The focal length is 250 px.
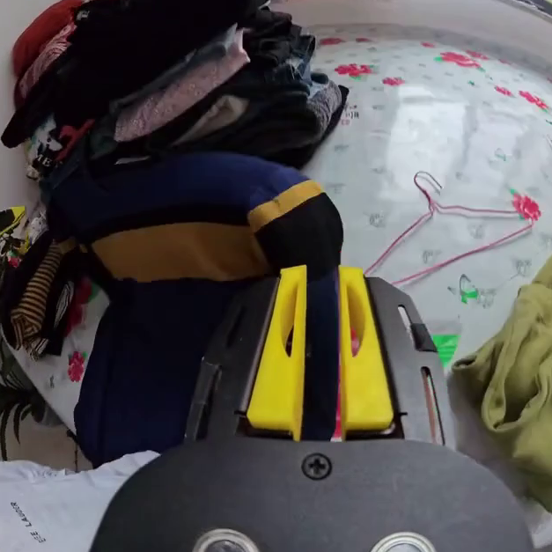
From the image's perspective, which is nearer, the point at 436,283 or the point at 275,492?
the point at 275,492

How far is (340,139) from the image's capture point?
52.5 centimetres

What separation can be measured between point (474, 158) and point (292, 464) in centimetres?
65.8

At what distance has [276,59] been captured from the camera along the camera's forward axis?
0.29 m

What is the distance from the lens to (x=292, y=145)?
0.42 meters

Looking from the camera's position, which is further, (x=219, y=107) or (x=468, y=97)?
(x=468, y=97)

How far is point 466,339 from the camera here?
292mm

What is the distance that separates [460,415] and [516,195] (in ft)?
1.53

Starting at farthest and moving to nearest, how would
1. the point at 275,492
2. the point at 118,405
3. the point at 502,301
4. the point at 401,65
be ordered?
the point at 401,65 > the point at 118,405 > the point at 502,301 > the point at 275,492

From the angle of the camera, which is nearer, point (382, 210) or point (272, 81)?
point (272, 81)

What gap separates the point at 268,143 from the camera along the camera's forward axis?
43.2 centimetres

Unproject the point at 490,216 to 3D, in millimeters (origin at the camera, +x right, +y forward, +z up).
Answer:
(409, 351, 118)

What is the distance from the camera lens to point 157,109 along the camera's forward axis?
34.2cm

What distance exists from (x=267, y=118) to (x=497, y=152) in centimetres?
55.5

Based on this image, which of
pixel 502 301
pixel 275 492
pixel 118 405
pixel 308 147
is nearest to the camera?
pixel 275 492

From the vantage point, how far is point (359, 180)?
18.09 inches

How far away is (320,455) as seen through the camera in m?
0.05

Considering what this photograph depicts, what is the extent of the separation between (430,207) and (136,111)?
0.57m

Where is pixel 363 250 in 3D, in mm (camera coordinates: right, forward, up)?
(146, 396, 43)

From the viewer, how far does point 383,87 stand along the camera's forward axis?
589 millimetres

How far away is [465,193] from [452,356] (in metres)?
0.33

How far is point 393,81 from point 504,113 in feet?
1.23

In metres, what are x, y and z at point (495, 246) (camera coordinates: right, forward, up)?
(0.389, 0.328, 0.055)
